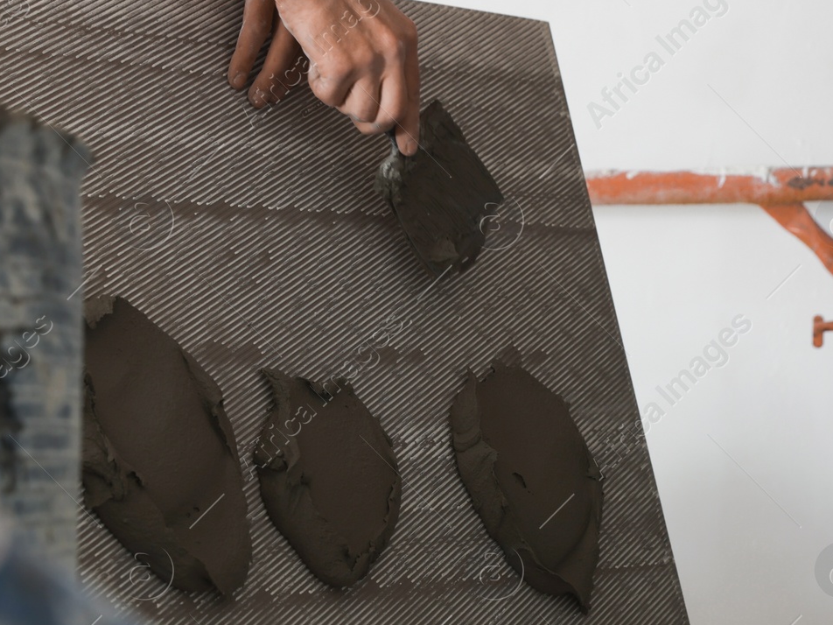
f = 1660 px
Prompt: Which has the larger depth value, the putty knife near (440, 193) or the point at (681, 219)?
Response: The point at (681, 219)

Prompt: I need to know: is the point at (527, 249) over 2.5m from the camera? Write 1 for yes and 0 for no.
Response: 0

